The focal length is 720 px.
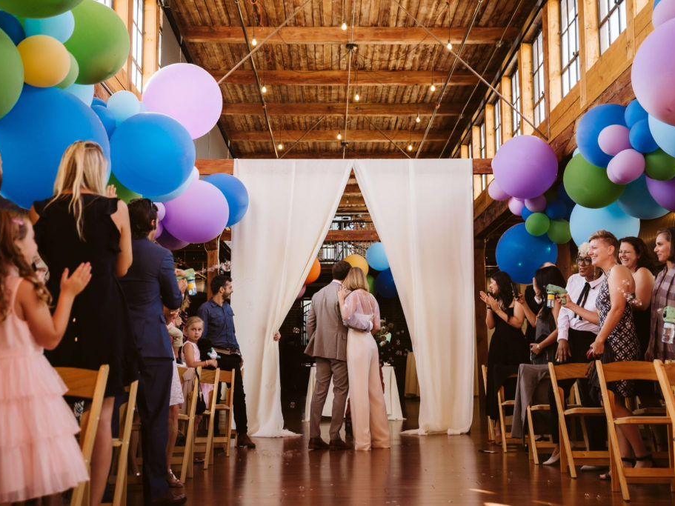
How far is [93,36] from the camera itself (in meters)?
3.65

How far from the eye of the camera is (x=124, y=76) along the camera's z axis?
21.9ft

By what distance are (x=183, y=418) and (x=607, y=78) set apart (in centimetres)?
428

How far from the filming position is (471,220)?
7.27 metres

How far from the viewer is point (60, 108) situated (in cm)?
326

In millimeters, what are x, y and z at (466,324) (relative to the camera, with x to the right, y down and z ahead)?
(1265, 705, 7047)

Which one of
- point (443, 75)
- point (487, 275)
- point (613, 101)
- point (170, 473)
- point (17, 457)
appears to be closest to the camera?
point (17, 457)

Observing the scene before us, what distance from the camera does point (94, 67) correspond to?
369 cm

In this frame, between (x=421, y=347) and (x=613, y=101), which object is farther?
(x=421, y=347)

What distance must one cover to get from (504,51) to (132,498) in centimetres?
805

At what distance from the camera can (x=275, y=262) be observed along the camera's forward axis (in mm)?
7165

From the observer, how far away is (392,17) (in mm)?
8844

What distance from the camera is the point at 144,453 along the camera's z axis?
318 cm

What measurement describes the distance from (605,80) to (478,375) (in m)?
5.76

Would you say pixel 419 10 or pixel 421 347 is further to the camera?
pixel 419 10

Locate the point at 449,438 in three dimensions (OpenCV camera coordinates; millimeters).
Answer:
(1022, 1692, 6565)

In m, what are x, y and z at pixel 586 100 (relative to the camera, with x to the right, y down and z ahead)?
(2.22, -1.36, 6.40)

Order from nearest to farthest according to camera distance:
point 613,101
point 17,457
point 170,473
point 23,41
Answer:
point 17,457 → point 23,41 → point 170,473 → point 613,101

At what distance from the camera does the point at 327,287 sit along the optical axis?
5877 mm

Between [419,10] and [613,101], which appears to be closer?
[613,101]

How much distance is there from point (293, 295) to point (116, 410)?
427 cm

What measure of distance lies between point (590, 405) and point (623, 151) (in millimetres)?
1695

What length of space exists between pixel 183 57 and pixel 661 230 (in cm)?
715
